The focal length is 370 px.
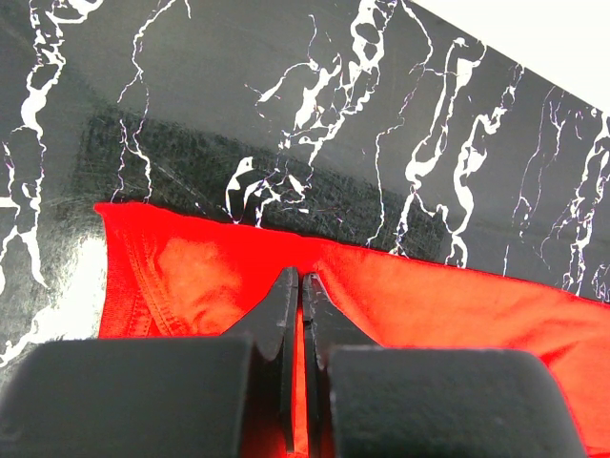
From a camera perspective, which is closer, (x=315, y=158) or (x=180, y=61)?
(x=180, y=61)

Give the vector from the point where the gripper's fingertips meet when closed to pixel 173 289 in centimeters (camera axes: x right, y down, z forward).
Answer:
(-7.1, 1.2, 5.5)

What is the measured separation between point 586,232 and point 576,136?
0.271ft

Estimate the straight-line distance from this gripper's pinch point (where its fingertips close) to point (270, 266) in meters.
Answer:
0.073

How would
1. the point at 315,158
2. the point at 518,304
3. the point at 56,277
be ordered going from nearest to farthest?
1. the point at 56,277
2. the point at 315,158
3. the point at 518,304

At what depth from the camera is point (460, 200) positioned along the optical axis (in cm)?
26.8

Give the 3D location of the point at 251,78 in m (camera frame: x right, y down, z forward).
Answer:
(-0.031, -0.087, 0.209)

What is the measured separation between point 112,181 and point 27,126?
4.5 centimetres

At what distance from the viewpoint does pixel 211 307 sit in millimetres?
211

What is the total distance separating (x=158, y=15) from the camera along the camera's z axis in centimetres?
18.9

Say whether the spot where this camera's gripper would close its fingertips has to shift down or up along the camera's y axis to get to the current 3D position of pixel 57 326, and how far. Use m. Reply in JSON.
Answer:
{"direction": "down", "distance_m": 0.030}

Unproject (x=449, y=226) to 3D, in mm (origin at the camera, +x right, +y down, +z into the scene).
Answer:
(103, -4, 267)

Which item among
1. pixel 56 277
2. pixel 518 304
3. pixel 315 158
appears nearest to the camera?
pixel 56 277

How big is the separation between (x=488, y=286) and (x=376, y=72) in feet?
0.579

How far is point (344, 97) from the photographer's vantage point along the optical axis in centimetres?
22.9

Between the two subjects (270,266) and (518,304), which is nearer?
(270,266)

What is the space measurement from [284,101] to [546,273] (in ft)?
0.841

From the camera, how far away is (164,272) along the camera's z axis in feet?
0.663

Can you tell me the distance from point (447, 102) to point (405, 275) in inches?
4.80

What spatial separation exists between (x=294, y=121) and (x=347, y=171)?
46 mm

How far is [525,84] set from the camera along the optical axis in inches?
10.78

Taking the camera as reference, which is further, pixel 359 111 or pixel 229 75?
pixel 359 111

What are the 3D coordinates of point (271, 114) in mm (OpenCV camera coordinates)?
(-20, -69, 215)

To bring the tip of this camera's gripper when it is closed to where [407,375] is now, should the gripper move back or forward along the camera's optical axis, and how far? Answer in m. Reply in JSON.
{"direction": "back", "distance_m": 0.116}

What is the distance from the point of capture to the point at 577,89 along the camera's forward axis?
290 mm

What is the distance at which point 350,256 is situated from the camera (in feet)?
0.785

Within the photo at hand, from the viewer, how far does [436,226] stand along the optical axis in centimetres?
26.4
